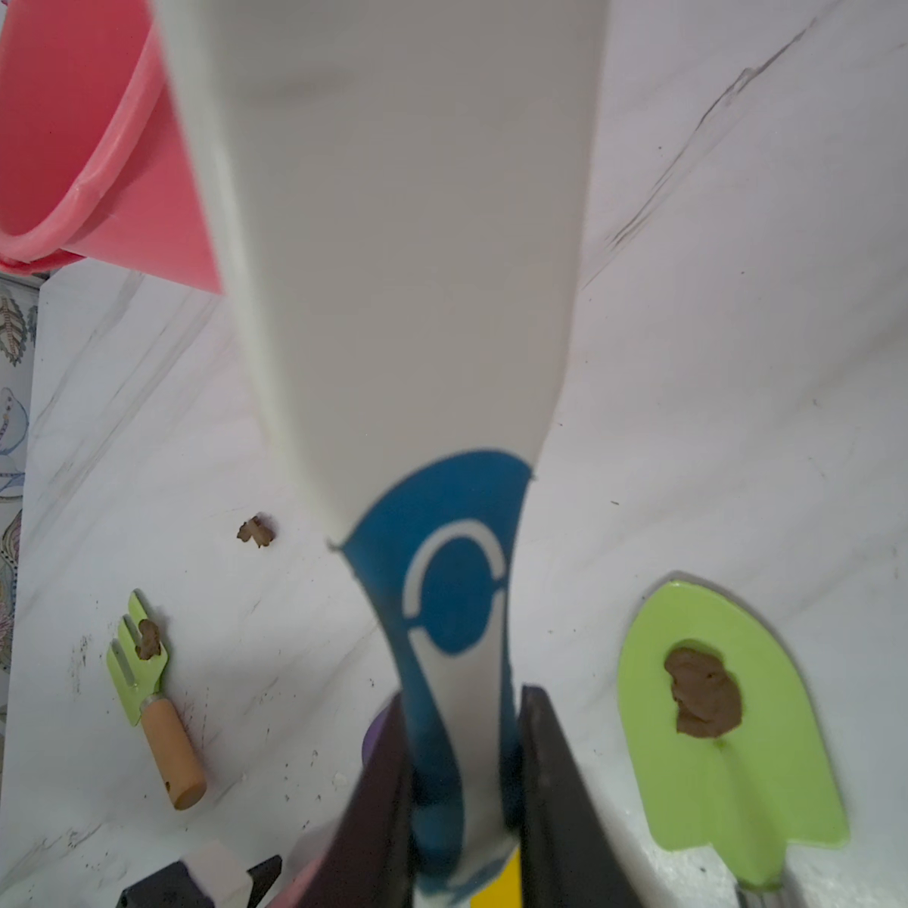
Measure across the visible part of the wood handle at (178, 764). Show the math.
Real span ≈ 7.9 cm
Edges: (154, 701), (194, 804)
Span in pixels = √((194 − 154)² + (804 − 701)²) = 110 px
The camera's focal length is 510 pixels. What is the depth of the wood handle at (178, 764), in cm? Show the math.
Distance from the camera = focal length × real span / span in pixels = 510 × 7.9 / 110 = 36.6 cm
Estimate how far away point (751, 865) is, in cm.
19.6
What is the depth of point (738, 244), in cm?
23.6
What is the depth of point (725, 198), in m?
0.24
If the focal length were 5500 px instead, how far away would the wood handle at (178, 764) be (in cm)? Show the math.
Distance from the camera = focal length × real span / span in pixels = 5500 × 7.9 / 110 = 395.0 cm
